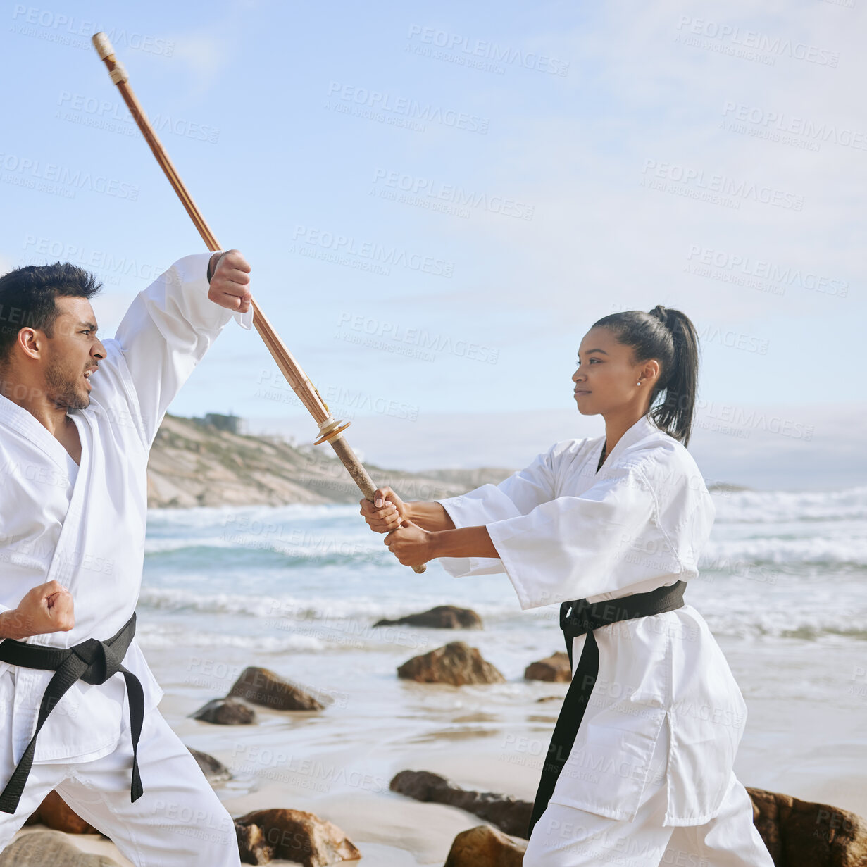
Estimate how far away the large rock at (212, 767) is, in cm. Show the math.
Edges: (186, 746), (232, 777)
Physical size ≈ 26.2 cm
Size in the image = sqrt((232 - 186)^2 + (777 - 746)^2) = 55 px
Focal length ≈ 910 px
Distance from the camera = focal length * physical size / size in the image = 910 * 26.2 / 55 = 433.5 cm
